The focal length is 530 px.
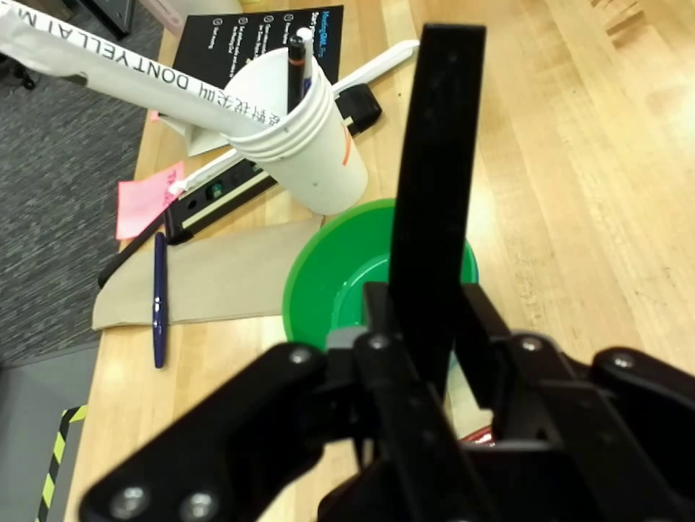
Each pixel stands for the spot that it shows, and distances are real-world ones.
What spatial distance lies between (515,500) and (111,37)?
4202 millimetres

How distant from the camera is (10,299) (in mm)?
2472

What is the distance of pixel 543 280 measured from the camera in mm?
326

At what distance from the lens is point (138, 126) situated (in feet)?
8.894

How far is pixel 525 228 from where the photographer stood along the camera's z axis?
347mm

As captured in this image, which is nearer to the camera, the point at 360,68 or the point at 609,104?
the point at 609,104

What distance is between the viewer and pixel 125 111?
112.74 inches

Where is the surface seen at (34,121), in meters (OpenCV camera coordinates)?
(-2.006, -0.893, 3.339)

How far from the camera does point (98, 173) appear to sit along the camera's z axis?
8.728ft

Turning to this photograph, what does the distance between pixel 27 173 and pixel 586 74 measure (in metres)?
3.366

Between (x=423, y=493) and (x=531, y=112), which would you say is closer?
(x=423, y=493)

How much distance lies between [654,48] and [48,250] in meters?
2.723

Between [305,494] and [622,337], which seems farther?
[305,494]

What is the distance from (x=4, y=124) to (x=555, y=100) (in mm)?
4119

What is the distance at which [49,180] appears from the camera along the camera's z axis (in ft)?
9.393

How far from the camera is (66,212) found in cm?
262.0

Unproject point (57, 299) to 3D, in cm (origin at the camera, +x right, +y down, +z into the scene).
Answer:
(-127.8, 17.1, 229.9)

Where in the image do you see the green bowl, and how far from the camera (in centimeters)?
(315, 290), 35.1 centimeters
